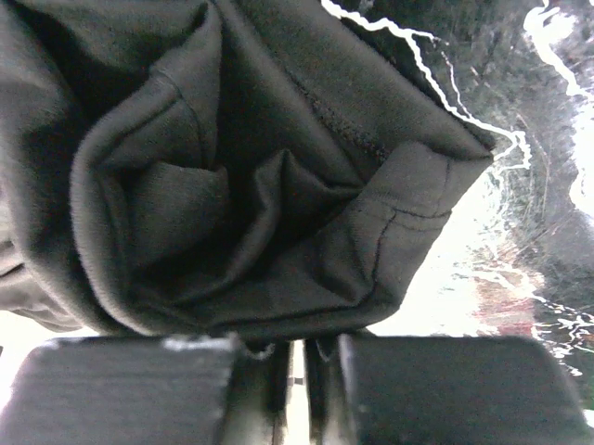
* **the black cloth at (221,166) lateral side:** Left.
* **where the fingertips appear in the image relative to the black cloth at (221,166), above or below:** Below.
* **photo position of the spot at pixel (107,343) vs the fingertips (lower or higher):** Lower.
